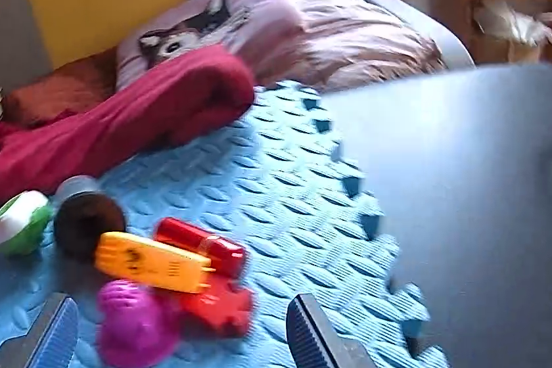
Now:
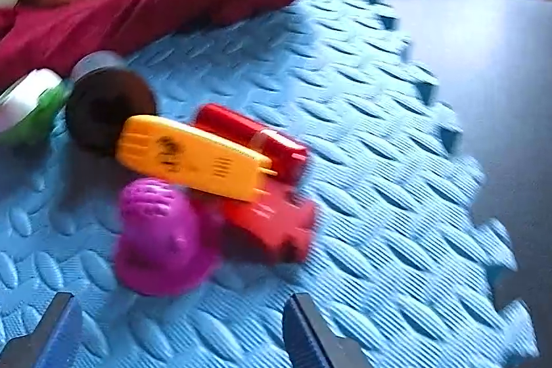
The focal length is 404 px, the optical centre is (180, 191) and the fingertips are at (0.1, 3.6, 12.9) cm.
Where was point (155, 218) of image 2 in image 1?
[126, 309]
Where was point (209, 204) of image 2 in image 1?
[169, 297]
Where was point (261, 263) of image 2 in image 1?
[211, 340]
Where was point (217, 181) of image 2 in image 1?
[171, 279]
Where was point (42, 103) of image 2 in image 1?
[33, 220]
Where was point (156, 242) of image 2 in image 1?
[128, 327]
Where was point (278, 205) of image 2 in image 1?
[221, 294]
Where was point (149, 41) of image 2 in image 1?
[118, 162]
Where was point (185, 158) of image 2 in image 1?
[146, 264]
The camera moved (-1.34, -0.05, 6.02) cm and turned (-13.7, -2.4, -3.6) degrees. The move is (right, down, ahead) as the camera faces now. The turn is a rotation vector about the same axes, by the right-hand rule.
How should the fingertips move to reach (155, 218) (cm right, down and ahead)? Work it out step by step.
Match in image 1: (126, 309)
Lens distortion: too large to triangulate
Depth by eye ≈ 17.3 cm
Right of the camera = (x − centre x) × depth / focal length = (155 − 180) × 17.3 / 404 = -1.1 cm
Down from the camera = (y − centre y) × depth / focal length = (218 − 191) × 17.3 / 404 = 1.2 cm
Offset = (right, down, depth) − fingertips = (-1.1, 1.2, 17.3) − (0.1, 3.6, 12.9) = (-1.2, -2.4, 4.4) cm
If I closed now, would that point be between the fingertips? no
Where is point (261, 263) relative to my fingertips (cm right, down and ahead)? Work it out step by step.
Match in image 1: (211, 340)
Lens distortion: small
Corrected for the turn = (211, 340) rotated by (13.7, 2.4, 3.6) degrees = (220, 240)
Shift in x = 220 − 261 = -41 px
Pixels from centre = 220 − 180 = 40 px
Depth = (focal length × move right − pixels from centre × move ahead) / shift = (404 × (-1.34) − 40 × 6.02) / (-41) = (-541.36 − 240.8) / (-41) = -782.16 / (-41) = 19.1 cm
Right of the camera = (x − centre x) × depth / focal length = (261 − 180) × 19.1 / 404 = 3.8 cm
Down from the camera = (y − centre y) × depth / focal length = (263 − 191) × 19.1 / 404 = 3.4 cm
Offset = (right, down, depth) − fingertips = (3.8, 3.4, 19.1) − (0.1, 3.6, 12.9) = (3.7, -0.2, 6.2) cm
If I closed now, would that point be between the fingertips? no
